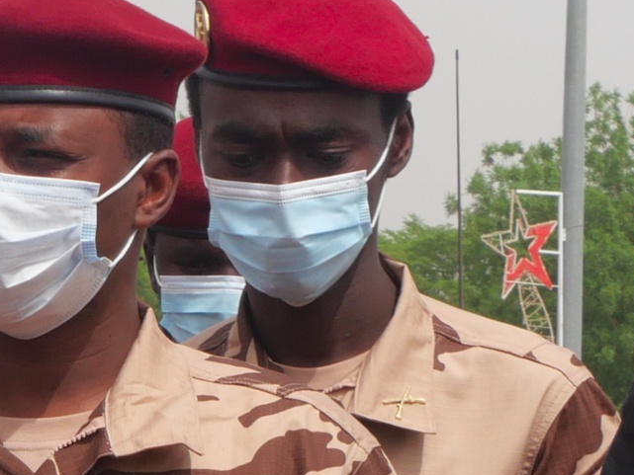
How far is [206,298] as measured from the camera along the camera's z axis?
5.24 m

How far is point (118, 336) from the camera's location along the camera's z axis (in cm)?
304

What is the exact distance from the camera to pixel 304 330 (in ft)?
13.0

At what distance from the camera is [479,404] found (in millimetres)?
3869

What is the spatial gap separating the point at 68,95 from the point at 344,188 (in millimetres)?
1092

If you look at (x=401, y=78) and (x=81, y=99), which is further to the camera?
(x=401, y=78)

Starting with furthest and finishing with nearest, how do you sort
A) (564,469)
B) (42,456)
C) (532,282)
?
(532,282)
(564,469)
(42,456)

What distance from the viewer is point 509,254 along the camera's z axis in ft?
137

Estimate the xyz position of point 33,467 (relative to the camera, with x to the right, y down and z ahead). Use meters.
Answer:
(-0.49, 0.40, 2.81)

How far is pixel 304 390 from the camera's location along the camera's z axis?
3.04 m

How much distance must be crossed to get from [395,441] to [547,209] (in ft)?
145

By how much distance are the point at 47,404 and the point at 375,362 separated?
1.10 meters

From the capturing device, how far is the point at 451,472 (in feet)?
12.4

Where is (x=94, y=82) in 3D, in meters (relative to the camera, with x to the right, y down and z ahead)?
(-0.41, -0.29, 3.00)

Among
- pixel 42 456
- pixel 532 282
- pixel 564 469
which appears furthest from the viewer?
pixel 532 282

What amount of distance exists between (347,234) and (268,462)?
3.99ft

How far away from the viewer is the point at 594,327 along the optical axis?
43.8 metres

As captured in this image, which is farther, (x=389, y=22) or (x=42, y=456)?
(x=389, y=22)

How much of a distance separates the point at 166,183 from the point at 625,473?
1058mm

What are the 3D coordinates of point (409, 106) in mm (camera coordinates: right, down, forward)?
(242, -343, 4216)

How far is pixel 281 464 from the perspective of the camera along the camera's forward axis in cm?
284

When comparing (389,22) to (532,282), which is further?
(532,282)

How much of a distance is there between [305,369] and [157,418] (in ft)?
3.70
